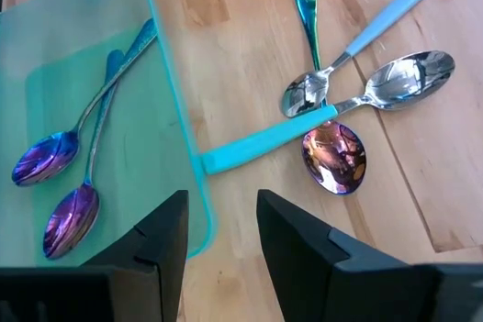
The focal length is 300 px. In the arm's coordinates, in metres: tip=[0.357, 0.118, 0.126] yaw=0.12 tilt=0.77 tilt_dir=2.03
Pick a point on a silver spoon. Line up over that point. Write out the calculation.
Silver spoon: at (414, 75)
Where the gripper would land: (269, 237)
Gap right in the picture ≈ 0.113 m
Gap up in the picture ≈ 0.107 m
Picture right, in the arm's axes = (cos(yaw), sin(yaw)) = (cos(0.12), sin(0.12)) = (0.993, 0.120)
Picture up, in the arm's axes = (-sin(yaw), cos(yaw)) = (-0.120, 0.993)
Move = gap right × picture right + gap up × picture up = 0.113 × (0.993, 0.120) + 0.107 × (-0.120, 0.993) = (0.099, 0.120) m
Goal = tip + move = (0.357, 0.118) + (0.099, 0.120) = (0.456, 0.238) m
Distance to move = √(0.099² + 0.120²) = 0.156 m
Already lined up (within 0.02 m)? 0.156 ≥ 0.02, so no
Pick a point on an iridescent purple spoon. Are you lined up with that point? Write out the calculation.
Iridescent purple spoon: at (50, 155)
Where the gripper would land: (269, 237)
Gap right in the picture ≈ -0.182 m
Gap up in the picture ≈ 0.072 m
Picture right, in the arm's axes = (cos(yaw), sin(yaw)) = (cos(0.12), sin(0.12)) = (0.993, 0.120)
Picture up, in the arm's axes = (-sin(yaw), cos(yaw)) = (-0.120, 0.993)
Move = gap right × picture right + gap up × picture up = -0.182 × (0.993, 0.120) + 0.072 × (-0.120, 0.993) = (-0.189, 0.050) m
Goal = tip + move = (0.357, 0.118) + (-0.189, 0.050) = (0.168, 0.168) m
Distance to move = √((-0.189)² + 0.050²) = 0.196 m
Lined up (within 0.02 m)? 0.196 ≥ 0.02, so no
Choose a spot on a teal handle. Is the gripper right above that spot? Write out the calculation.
Teal handle: at (232, 155)
Where the gripper would land: (269, 237)
Gap right in the picture ≈ -0.022 m
Gap up in the picture ≈ 0.062 m
Picture right, in the arm's axes = (cos(yaw), sin(yaw)) = (cos(0.12), sin(0.12)) = (0.993, 0.120)
Picture up, in the arm's axes = (-sin(yaw), cos(yaw)) = (-0.120, 0.993)
Move = gap right × picture right + gap up × picture up = -0.022 × (0.993, 0.120) + 0.062 × (-0.120, 0.993) = (-0.029, 0.059) m
Goal = tip + move = (0.357, 0.118) + (-0.029, 0.059) = (0.328, 0.177) m
Distance to move = √((-0.029)² + 0.059²) = 0.066 m
Lined up (within 0.02 m)? 0.066 ≥ 0.02, so no
